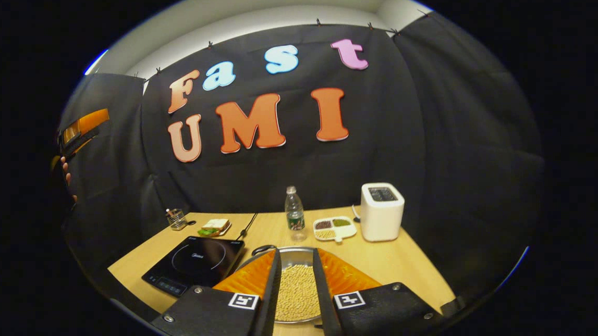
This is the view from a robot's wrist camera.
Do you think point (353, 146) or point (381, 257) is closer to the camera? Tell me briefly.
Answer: Pretty sure it's point (381, 257).
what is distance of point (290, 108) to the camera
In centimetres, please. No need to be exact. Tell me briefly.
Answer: Maybe 67 centimeters.
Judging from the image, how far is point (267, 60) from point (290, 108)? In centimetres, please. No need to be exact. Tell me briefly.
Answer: Somewhere around 30 centimeters.
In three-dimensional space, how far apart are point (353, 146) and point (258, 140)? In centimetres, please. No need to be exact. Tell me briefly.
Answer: roughly 42 centimeters
